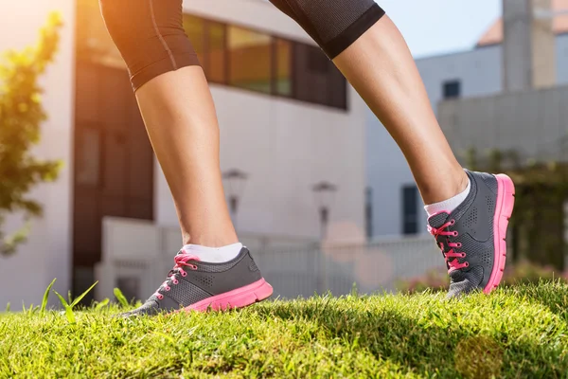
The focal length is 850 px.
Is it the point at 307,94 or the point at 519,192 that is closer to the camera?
the point at 519,192

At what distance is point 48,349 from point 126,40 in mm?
937

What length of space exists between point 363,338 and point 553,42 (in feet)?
58.1

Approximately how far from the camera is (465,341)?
1991 millimetres

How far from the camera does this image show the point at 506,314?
218 cm

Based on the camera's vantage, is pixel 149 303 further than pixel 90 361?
Yes

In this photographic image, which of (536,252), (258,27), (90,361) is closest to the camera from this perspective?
(90,361)

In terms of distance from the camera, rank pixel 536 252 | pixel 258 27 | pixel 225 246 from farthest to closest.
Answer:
1. pixel 258 27
2. pixel 536 252
3. pixel 225 246

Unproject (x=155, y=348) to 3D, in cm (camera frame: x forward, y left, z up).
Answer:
(206, 31, -38)

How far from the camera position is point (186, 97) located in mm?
2504

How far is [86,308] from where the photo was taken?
3.53 meters

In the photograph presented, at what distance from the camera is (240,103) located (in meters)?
22.4

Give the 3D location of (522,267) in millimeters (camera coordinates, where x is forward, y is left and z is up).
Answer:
(13711, -3836, -1258)

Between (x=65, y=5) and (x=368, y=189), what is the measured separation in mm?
20724

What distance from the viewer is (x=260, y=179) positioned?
2230cm

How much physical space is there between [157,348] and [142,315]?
0.37 metres

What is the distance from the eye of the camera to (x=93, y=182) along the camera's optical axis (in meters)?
19.3

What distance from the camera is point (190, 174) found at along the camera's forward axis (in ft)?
8.14

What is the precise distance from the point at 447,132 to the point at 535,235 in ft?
9.78

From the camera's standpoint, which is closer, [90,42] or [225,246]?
[225,246]

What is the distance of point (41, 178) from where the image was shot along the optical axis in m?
14.9

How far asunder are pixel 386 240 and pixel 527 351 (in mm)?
14678

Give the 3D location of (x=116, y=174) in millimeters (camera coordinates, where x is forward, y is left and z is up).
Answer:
(19438, 3816, 335)
